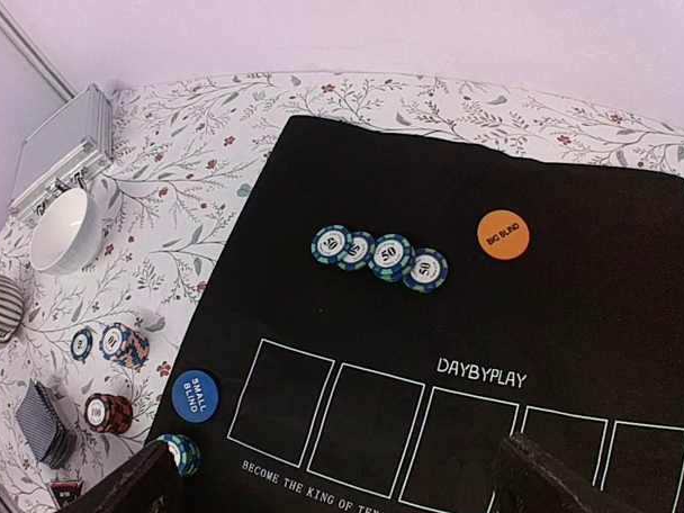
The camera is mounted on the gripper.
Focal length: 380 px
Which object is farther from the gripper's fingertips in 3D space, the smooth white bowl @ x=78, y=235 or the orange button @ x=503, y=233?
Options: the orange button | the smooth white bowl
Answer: the smooth white bowl
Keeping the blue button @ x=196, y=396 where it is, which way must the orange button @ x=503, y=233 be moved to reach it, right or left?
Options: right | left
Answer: left
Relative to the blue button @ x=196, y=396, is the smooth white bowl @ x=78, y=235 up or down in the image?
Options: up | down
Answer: up
